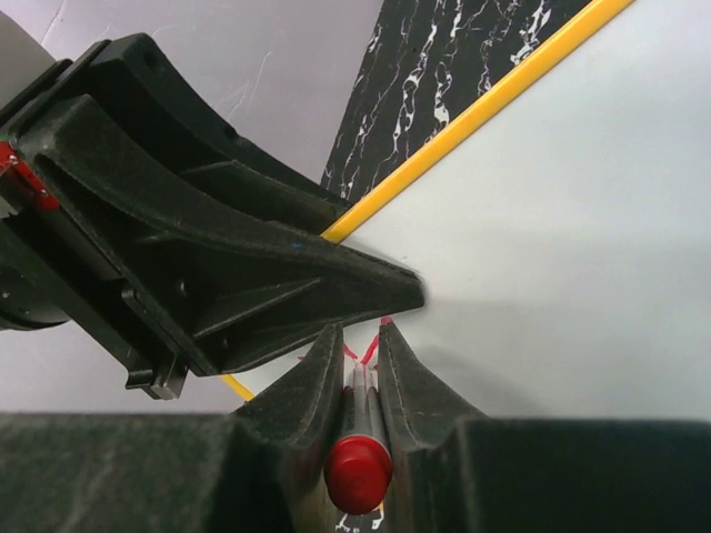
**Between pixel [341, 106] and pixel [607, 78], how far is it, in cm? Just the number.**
59.6

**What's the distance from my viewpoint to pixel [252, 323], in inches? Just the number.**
6.9

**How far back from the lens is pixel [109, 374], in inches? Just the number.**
23.0

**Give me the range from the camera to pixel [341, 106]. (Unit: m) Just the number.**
0.684

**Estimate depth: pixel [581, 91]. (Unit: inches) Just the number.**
4.9

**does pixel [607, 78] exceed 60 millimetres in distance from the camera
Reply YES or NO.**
YES

